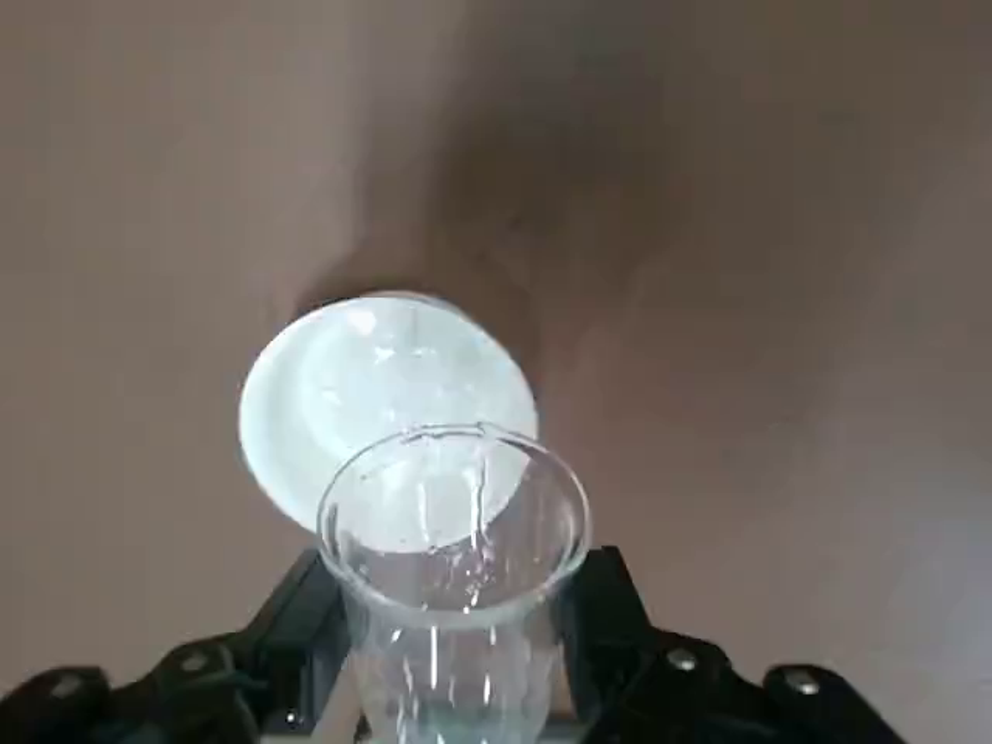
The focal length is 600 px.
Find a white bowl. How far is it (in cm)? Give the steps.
Position in the image: (369, 368)
Edges: (244, 450), (498, 343)
Apparent size = √((498 - 244)² + (450 - 343)²) = 276 px
Actual size ≈ 11.3 cm
Depth = focal length × actual size / apparent size = 600 × 11.3 / 276 = 24.6 cm
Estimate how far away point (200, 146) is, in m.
0.232
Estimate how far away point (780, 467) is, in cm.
31.3
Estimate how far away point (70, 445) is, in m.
0.287
